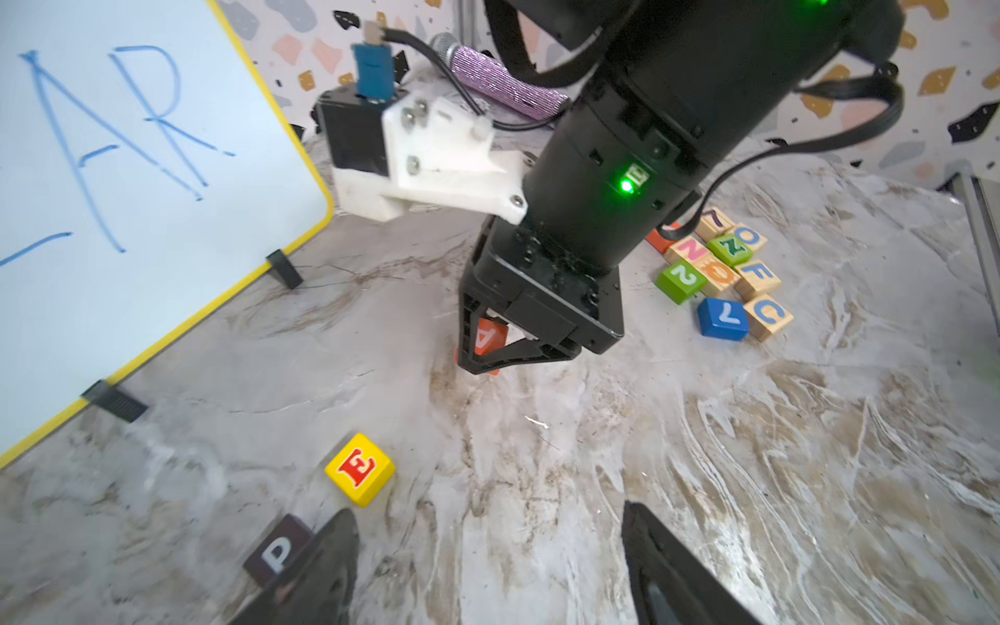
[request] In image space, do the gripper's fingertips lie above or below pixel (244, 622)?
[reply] In the shot, the gripper's fingertips are above pixel (244, 622).
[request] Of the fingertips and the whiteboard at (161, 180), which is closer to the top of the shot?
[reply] The whiteboard at (161, 180) is closer to the top edge than the fingertips.
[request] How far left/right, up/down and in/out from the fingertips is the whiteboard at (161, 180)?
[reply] That's 22.6 cm left, 6.2 cm up and 19.3 cm forward.
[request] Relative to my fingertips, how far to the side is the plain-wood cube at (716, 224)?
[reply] About 22.4 cm right, I think.
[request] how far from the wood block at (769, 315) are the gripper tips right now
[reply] The wood block at (769, 315) is 30.5 cm away.
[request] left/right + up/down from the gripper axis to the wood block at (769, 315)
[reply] To center the wood block at (769, 315) on the tool axis, the gripper moves 22.8 cm right and 3.7 cm down.
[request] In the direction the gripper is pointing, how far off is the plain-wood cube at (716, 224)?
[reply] About 29.3 cm.
